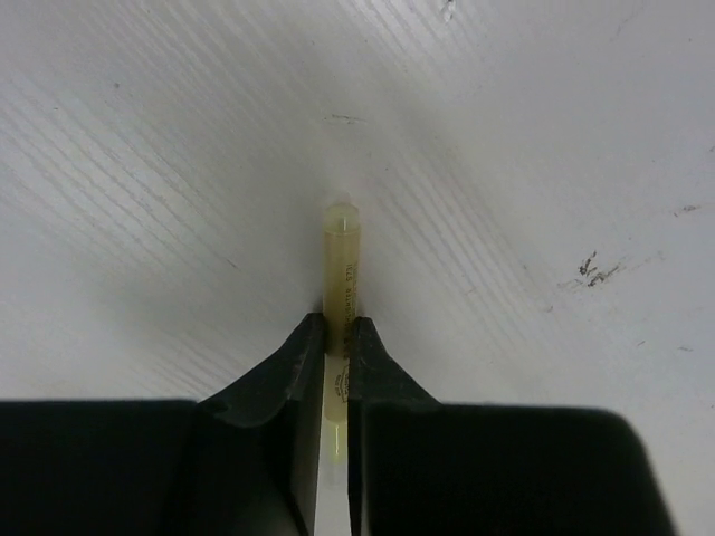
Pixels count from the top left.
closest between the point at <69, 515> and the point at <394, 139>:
point at <69, 515>
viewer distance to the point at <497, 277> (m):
0.150
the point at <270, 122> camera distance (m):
0.117
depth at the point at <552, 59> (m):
0.118
